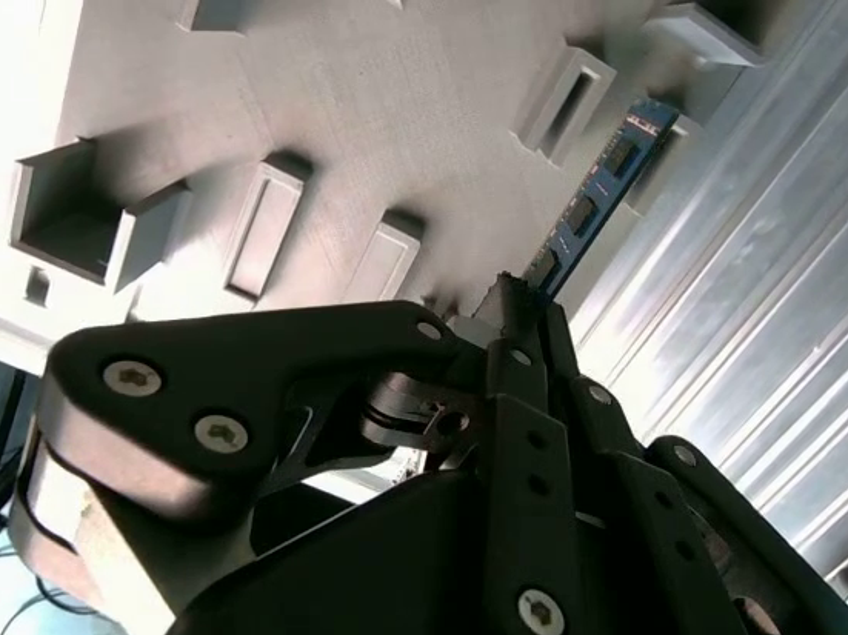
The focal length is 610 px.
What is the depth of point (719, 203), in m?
0.245
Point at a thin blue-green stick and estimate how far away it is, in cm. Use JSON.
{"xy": [600, 188], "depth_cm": 15.6}
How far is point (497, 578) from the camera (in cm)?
6.7
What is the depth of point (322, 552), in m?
0.069
